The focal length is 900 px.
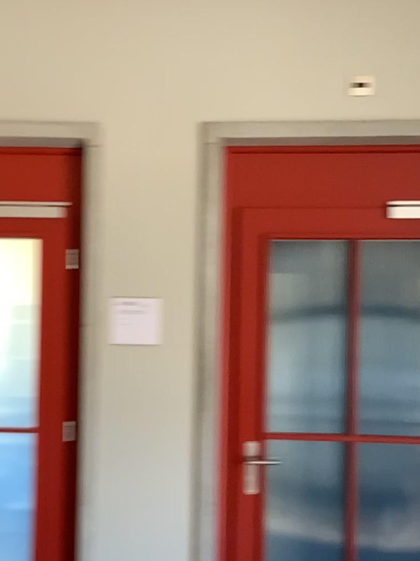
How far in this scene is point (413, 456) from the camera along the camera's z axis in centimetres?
385

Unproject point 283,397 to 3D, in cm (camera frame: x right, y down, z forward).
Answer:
(32, 52, 395)

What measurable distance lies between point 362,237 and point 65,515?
1813 mm

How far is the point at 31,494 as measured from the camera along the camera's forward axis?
400cm

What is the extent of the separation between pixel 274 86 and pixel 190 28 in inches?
17.8

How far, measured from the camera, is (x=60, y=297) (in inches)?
160

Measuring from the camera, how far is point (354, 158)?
3.99 m

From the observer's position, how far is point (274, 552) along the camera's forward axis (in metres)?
3.92

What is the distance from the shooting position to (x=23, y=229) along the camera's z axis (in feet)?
13.4

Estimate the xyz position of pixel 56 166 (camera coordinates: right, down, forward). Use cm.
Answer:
(-69, -51, 409)

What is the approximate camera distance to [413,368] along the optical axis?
12.8 ft

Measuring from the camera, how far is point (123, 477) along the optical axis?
393 cm

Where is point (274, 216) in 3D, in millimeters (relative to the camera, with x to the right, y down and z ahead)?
(286, -279, 3999)

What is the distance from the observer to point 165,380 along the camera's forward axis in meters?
3.92
